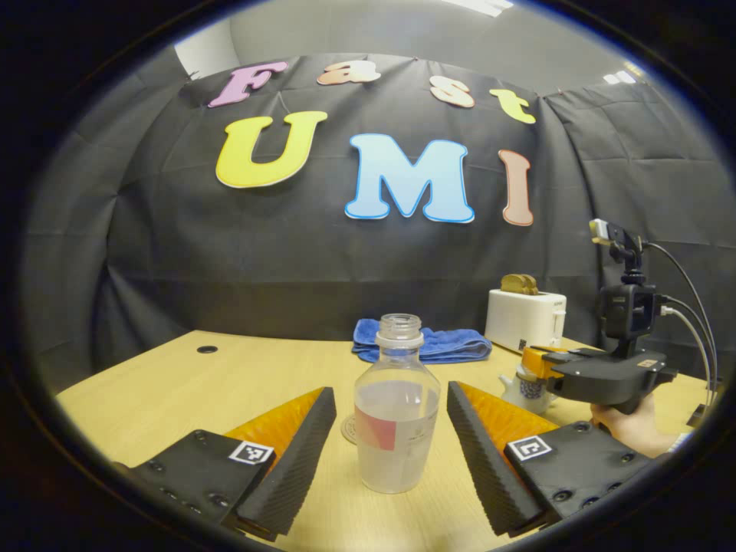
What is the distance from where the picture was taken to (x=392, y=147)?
2.100ft

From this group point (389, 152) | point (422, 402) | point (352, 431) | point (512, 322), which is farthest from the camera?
point (389, 152)

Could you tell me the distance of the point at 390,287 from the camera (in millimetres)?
641

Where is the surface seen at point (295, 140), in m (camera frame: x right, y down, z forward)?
(-0.227, -0.466, 0.617)

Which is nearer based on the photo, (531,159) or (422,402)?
(422,402)

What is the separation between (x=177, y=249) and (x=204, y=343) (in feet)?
1.10

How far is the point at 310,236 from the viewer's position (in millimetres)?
621

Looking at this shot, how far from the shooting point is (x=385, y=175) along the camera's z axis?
635 mm

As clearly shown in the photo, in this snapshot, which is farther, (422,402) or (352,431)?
(352,431)

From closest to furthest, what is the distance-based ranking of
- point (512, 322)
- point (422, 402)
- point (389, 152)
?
point (422, 402) → point (512, 322) → point (389, 152)

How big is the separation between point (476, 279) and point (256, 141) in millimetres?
837

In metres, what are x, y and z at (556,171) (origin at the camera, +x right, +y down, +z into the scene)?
(0.765, -0.501, 0.694)

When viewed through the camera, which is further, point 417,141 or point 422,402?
point 417,141

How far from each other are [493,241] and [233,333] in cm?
83.9

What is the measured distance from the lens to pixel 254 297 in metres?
0.62

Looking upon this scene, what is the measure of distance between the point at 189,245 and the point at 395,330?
0.72 metres

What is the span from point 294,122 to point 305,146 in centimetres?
14.0

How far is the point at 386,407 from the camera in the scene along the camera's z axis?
0.15 metres

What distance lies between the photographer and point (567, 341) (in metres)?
0.56

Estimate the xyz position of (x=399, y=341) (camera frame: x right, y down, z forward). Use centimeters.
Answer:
(2.1, 5.1, 16.2)

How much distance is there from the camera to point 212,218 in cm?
59.8

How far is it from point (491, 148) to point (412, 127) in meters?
0.29

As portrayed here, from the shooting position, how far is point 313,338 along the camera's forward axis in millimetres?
651
